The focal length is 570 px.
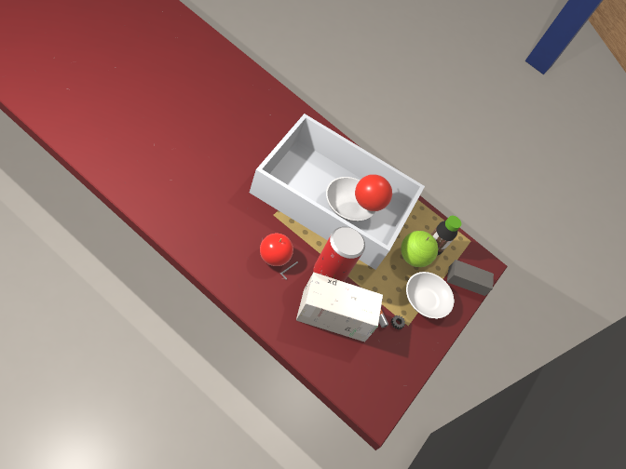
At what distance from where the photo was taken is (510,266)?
2.384 m

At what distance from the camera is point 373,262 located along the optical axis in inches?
44.82

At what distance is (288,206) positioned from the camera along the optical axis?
114.1 cm

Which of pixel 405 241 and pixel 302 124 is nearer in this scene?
pixel 405 241

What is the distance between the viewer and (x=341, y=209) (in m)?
1.201

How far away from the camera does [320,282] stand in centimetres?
101.6

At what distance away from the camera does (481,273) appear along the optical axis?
3.861 feet

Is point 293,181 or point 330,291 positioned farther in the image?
point 293,181

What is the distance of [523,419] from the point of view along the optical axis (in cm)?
121.9

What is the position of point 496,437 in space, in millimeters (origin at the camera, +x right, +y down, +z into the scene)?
(416, 460, 1283)

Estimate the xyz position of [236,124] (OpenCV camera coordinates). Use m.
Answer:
(-0.167, -0.241, 1.261)

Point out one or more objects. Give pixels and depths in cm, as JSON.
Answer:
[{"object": "can", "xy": [340, 253], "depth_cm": 100.1}, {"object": "block", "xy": [470, 277], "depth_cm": 116.3}, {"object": "box", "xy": [340, 307], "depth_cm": 99.9}, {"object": "bowl", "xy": [346, 199], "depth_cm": 121.9}]

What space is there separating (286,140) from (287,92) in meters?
0.233

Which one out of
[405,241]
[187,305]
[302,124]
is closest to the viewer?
[405,241]

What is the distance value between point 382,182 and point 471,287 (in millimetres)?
286

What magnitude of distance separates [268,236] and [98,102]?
46.7 cm

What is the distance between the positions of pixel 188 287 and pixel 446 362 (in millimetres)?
950

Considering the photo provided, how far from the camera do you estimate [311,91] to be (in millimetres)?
2634
